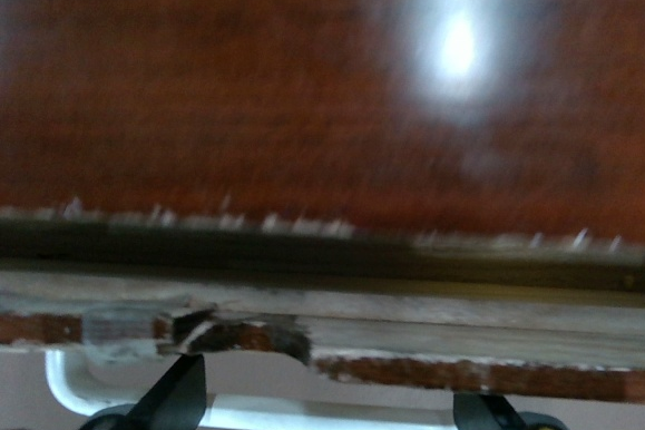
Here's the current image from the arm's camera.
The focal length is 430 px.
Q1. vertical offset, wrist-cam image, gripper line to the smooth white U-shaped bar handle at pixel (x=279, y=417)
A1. 0.6 in down

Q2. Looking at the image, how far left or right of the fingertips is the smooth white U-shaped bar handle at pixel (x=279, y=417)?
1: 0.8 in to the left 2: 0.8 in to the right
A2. 1

